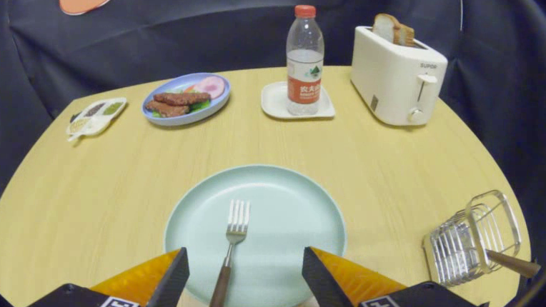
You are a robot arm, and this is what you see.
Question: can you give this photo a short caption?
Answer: breakfast table with toaster and fork

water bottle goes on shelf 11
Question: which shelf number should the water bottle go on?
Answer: shelf 11

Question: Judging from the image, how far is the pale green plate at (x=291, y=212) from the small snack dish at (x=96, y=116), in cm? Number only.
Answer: 52.6

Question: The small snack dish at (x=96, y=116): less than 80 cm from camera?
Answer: Yes

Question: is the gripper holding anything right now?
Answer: no, nothing

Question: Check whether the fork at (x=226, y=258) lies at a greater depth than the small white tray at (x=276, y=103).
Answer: No

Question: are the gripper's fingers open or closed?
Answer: open

